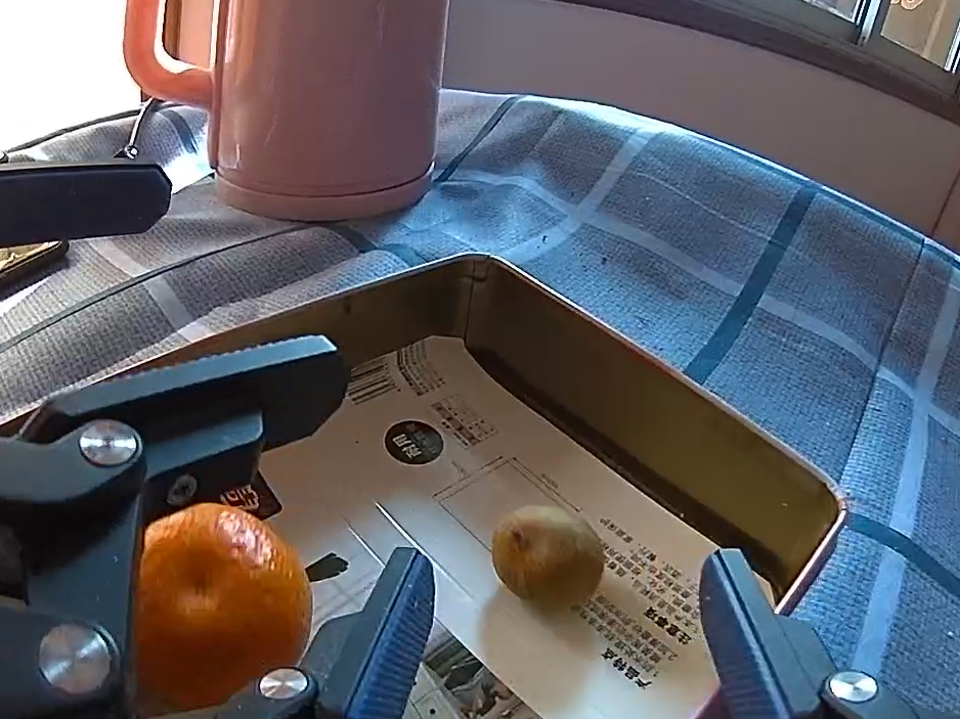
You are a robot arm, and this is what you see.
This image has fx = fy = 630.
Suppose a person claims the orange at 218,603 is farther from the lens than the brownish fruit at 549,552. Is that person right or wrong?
Wrong
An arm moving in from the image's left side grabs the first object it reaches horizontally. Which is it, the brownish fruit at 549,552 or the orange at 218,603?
The orange
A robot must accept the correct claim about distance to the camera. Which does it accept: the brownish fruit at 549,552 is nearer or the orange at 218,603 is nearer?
The orange is nearer
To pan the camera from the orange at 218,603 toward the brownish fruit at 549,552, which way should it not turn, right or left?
Left
